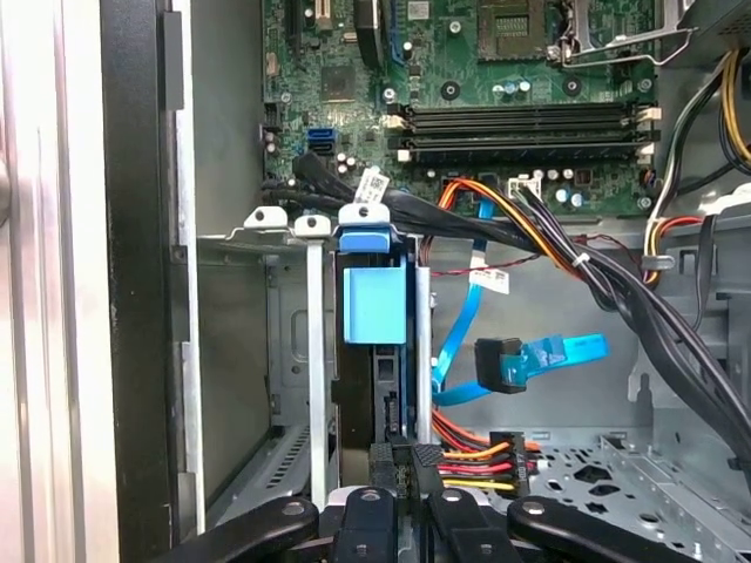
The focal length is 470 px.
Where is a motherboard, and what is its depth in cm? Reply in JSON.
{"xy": [431, 93], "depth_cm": 29.2}
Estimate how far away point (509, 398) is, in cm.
31.2
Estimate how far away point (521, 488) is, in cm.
16.7
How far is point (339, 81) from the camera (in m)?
0.295
